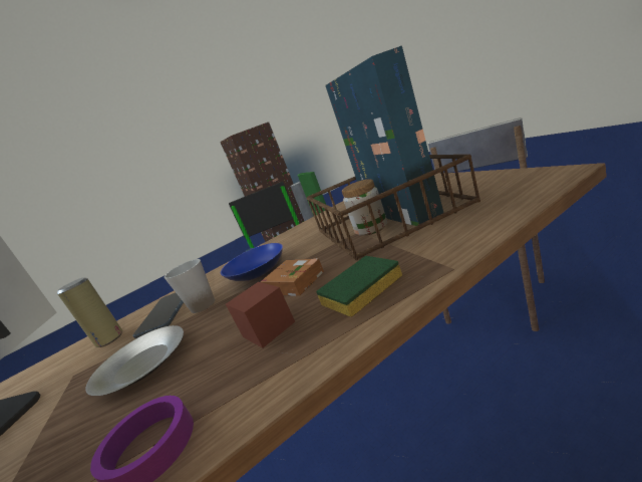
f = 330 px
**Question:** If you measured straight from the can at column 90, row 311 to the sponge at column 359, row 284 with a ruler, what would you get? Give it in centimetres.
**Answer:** 52.2 centimeters

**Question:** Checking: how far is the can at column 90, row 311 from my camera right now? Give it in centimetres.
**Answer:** 63.0 centimeters

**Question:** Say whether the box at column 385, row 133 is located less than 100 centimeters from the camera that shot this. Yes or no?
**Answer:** Yes

